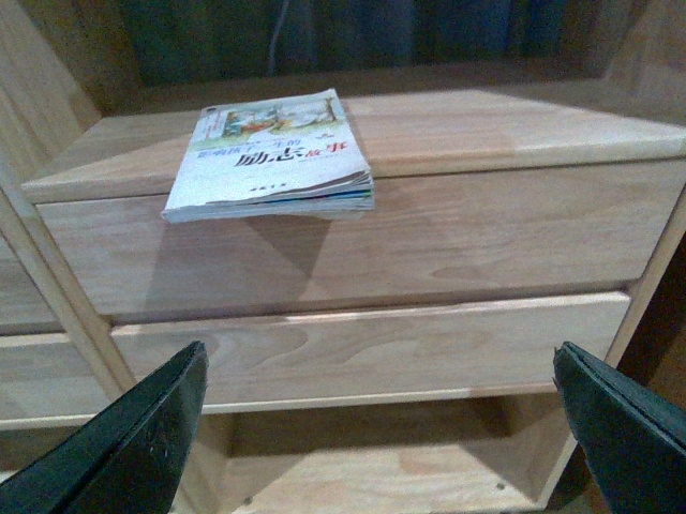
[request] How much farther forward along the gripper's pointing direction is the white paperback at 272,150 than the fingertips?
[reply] approximately 0.259 meters
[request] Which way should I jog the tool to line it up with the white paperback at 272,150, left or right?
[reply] left
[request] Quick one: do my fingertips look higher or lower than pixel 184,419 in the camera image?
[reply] higher
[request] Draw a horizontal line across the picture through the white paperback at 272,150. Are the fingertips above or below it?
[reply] below
